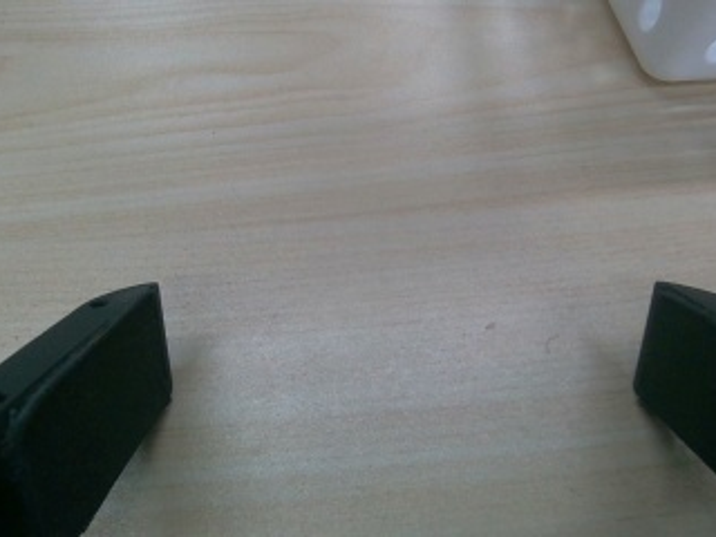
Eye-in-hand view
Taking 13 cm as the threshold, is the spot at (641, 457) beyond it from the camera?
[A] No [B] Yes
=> A
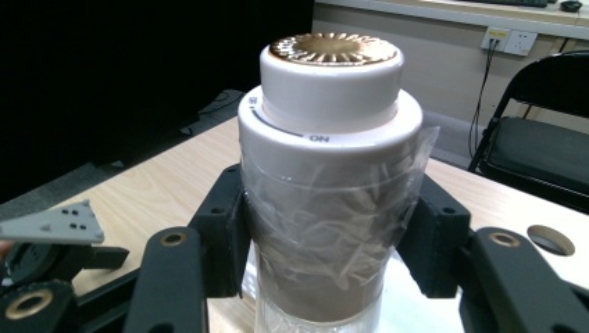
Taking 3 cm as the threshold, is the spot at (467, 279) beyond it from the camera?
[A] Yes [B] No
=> A
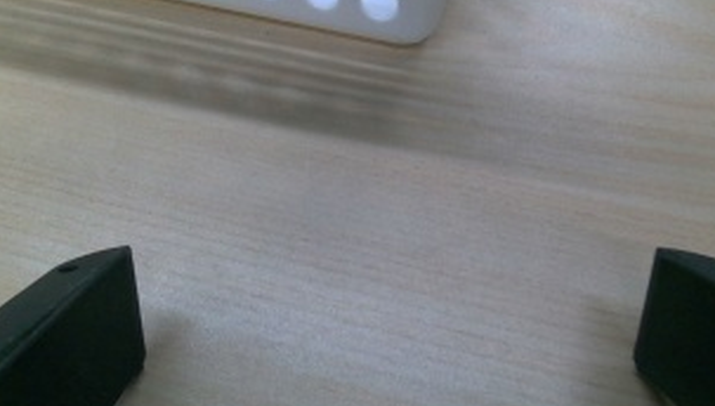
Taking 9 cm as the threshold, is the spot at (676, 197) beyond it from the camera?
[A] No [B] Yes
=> B
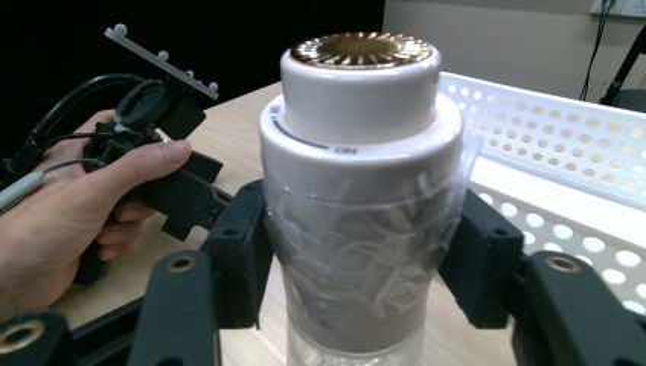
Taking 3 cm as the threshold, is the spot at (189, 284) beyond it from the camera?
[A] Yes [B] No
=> A
